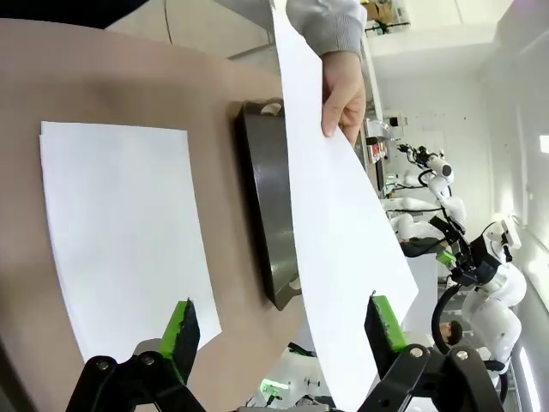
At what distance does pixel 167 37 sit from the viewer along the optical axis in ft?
5.230

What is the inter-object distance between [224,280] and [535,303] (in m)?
3.689

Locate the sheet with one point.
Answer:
(334,258)

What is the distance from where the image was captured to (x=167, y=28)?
158.4 cm

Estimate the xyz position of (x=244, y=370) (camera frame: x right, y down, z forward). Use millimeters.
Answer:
(-53, 282, 488)

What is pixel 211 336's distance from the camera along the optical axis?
0.421m

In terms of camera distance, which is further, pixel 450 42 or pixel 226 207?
pixel 450 42

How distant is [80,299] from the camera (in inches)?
9.70

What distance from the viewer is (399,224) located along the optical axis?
7.233 feet

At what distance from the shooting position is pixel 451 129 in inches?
161.47

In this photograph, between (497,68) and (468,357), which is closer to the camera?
(468,357)

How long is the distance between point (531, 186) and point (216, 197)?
3646 mm

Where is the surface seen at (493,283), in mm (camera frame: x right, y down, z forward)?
(450, 155, 513)

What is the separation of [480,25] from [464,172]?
7.310ft

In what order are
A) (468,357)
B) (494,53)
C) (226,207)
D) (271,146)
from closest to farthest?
(468,357), (226,207), (271,146), (494,53)

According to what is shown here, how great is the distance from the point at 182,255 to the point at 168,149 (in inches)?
5.36

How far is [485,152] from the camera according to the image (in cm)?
390.5

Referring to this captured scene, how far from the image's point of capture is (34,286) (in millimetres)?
204
